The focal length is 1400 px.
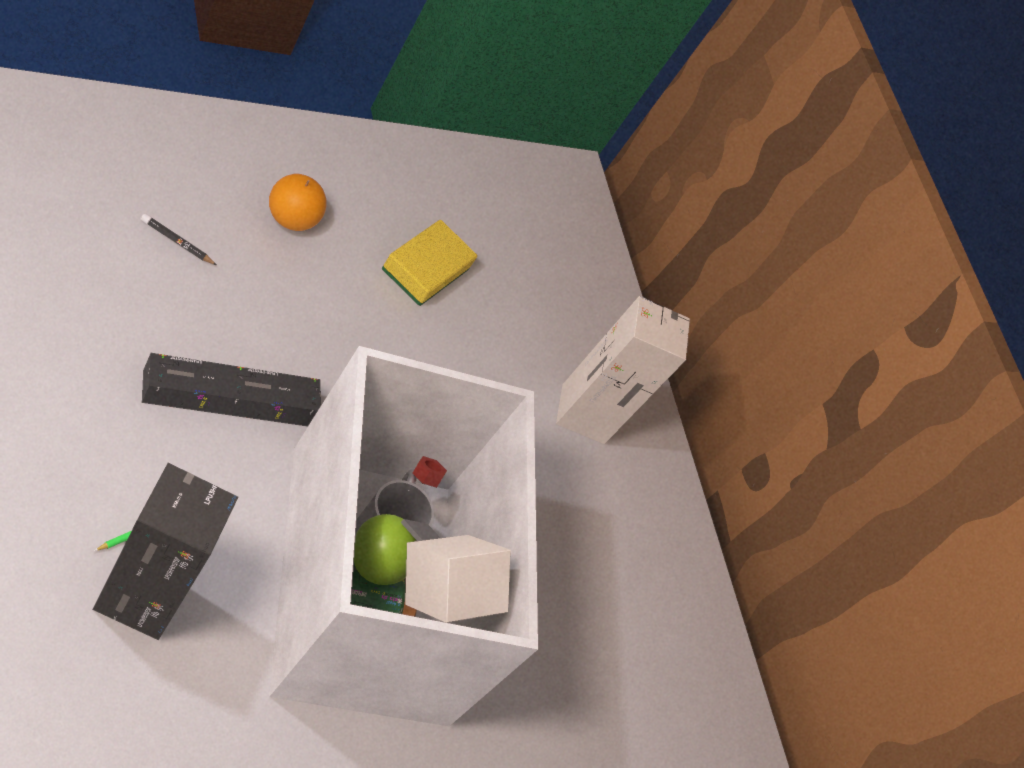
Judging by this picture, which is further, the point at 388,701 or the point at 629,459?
the point at 629,459

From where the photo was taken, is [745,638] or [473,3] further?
[473,3]

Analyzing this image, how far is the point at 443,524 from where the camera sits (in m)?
1.634

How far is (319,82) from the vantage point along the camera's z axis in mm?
2989

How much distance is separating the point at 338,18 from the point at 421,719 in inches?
80.15

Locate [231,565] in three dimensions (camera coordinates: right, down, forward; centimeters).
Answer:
(-30.0, 19.4, 149.3)

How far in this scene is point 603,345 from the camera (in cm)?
173.6

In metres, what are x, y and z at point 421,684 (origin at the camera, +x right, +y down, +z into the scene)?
(-0.091, 0.303, 1.408)

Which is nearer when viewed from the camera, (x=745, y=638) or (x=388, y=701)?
(x=388, y=701)

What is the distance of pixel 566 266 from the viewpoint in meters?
1.956

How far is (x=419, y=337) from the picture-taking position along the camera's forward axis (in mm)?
1772

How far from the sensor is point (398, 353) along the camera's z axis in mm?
1744

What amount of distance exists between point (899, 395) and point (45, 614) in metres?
0.953

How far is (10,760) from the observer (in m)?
1.292

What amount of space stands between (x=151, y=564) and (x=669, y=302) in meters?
0.950

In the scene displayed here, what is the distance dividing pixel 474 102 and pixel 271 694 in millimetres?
1567

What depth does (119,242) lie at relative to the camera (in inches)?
65.01
